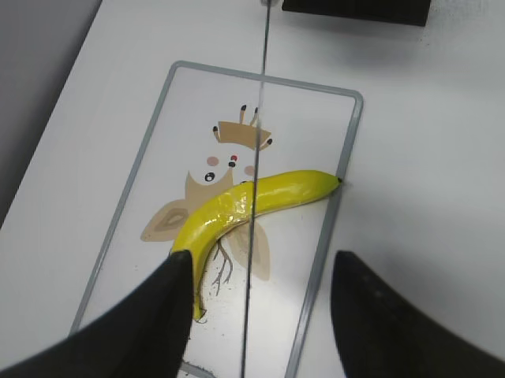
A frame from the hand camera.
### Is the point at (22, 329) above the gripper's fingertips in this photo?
No.

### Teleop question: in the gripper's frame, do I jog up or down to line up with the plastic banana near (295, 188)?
Down.

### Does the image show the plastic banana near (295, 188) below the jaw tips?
No.

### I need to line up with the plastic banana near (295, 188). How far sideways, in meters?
Right: 0.033 m.

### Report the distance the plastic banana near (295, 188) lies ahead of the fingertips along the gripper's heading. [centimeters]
22.2 cm.

